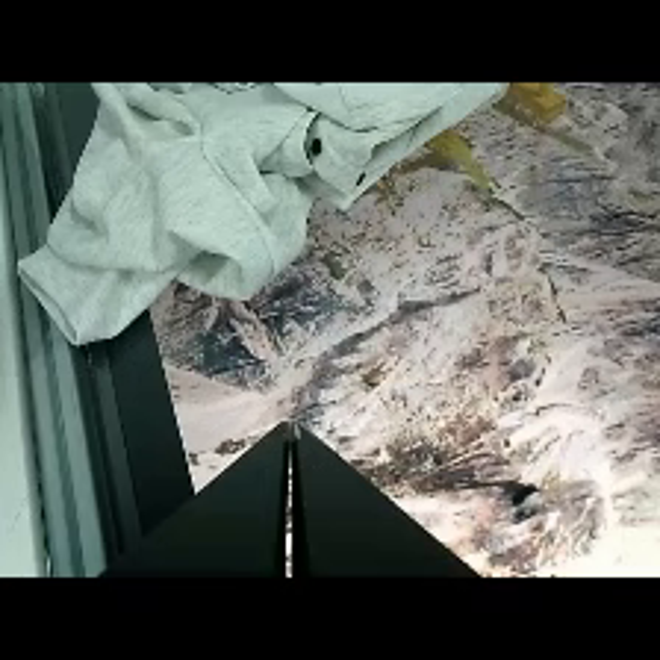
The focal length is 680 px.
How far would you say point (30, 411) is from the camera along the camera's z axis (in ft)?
1.80

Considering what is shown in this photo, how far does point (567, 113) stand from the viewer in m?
0.60

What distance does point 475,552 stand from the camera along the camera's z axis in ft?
1.35

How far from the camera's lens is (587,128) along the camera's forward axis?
587mm

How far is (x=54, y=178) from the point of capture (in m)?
0.70
